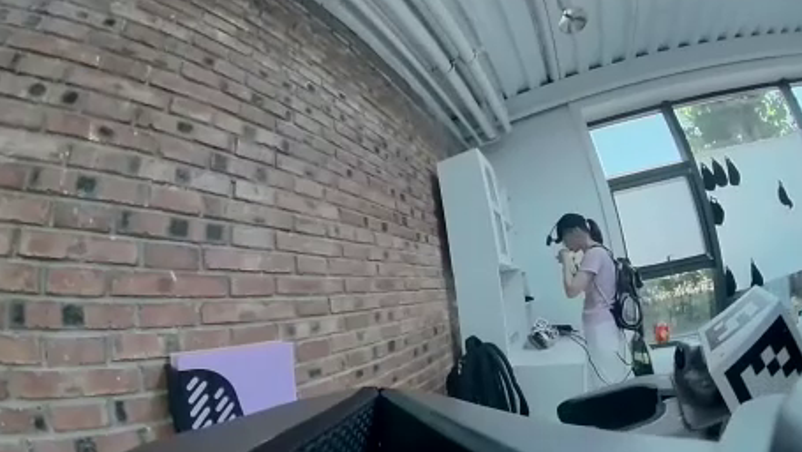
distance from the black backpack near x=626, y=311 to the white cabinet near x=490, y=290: 31.7 in
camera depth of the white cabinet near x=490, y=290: 50.7 in
